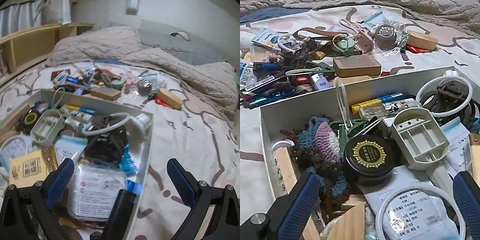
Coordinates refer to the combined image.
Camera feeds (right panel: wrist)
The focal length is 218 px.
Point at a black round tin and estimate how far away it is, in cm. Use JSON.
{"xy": [368, 158], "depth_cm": 19.4}
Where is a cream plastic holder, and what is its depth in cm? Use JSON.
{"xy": [419, 139], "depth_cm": 22.4}
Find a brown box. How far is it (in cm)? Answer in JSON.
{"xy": [356, 65], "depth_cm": 35.1}
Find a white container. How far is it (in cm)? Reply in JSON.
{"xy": [351, 91], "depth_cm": 27.4}
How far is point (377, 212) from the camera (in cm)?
17.3
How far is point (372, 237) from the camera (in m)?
0.167
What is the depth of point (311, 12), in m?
0.501
